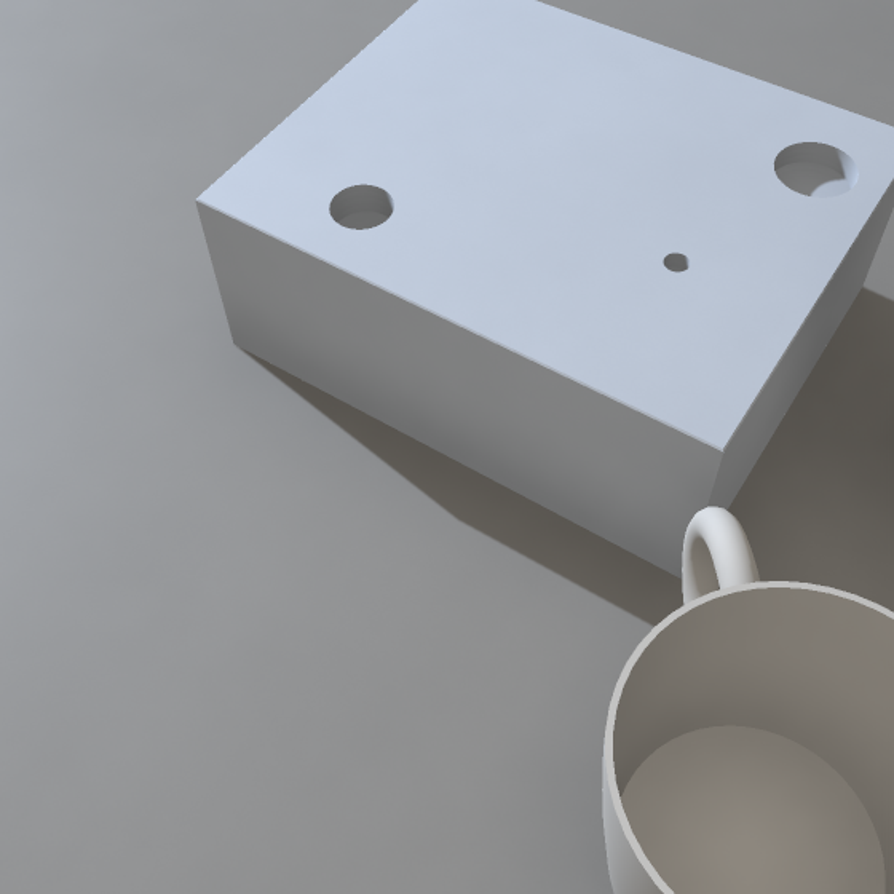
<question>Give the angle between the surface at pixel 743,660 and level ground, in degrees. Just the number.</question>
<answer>84</answer>
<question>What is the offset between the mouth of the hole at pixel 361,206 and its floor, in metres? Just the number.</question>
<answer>0.011</answer>
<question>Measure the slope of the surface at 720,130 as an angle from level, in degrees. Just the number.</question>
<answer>0</answer>
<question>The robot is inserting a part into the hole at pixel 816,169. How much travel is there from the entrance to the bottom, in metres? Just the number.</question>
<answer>0.008</answer>
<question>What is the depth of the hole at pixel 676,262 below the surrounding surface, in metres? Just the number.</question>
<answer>0.006</answer>
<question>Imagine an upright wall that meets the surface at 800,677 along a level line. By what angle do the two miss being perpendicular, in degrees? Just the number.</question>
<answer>84</answer>
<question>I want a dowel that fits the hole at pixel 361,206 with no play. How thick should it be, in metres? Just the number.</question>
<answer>0.020</answer>
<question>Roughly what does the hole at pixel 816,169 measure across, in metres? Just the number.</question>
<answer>0.026</answer>
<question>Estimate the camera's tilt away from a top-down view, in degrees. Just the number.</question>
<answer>35</answer>
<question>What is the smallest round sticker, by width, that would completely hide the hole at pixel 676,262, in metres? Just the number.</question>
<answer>0.008</answer>
